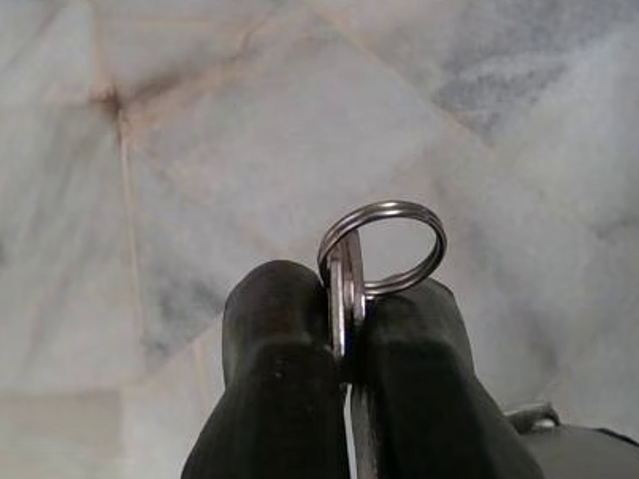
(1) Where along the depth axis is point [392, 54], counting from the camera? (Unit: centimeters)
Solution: 71.7 cm
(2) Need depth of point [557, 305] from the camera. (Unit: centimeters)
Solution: 67.0 cm
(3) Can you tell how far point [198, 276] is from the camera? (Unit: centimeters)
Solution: 70.7 cm
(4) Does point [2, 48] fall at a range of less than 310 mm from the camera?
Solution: No
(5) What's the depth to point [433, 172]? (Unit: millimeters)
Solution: 698 mm
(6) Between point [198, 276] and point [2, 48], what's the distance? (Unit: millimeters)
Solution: 373 mm
